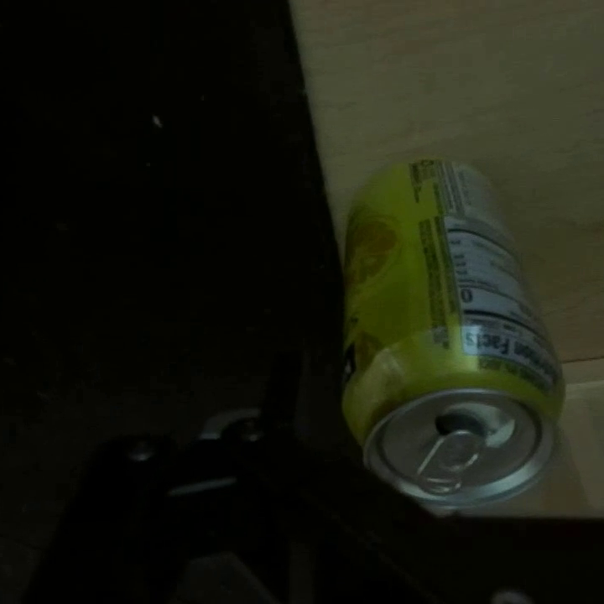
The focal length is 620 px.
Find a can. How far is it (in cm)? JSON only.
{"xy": [452, 374], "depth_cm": 15.9}
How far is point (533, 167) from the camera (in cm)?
25.1
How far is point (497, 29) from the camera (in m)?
0.215
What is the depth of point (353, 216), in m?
0.239
